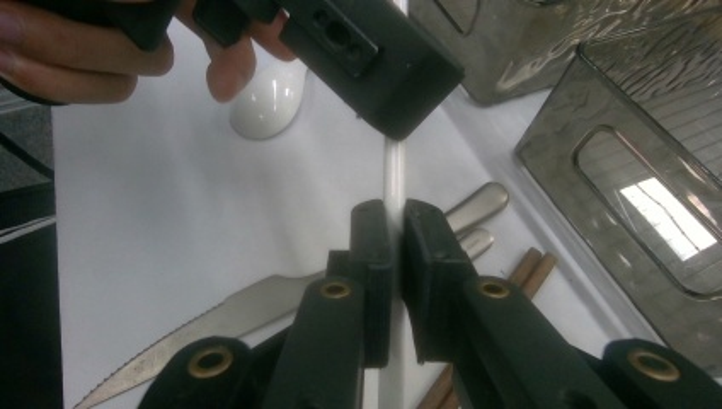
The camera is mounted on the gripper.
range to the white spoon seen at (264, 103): 23.4 centimetres
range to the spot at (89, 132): 22.3 centimetres
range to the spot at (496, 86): 23.9 centimetres
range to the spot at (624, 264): 18.5 centimetres
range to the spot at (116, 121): 22.8 centimetres
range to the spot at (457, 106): 25.3 centimetres
